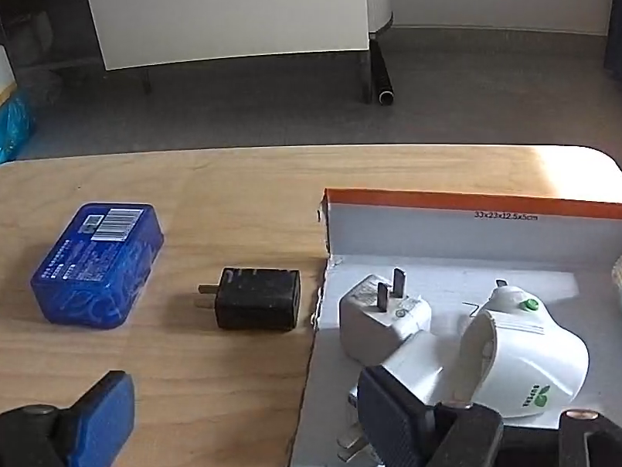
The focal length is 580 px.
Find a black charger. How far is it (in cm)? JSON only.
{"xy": [256, 298], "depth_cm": 30.5}
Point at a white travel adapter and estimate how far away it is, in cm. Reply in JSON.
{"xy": [529, 369], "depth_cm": 21.5}
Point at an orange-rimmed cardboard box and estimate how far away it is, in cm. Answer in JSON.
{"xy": [494, 204], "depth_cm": 30.5}
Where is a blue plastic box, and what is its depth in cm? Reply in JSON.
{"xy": [100, 274], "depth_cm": 32.0}
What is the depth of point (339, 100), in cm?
134.1
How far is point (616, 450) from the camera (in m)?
0.071
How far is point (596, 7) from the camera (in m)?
1.303
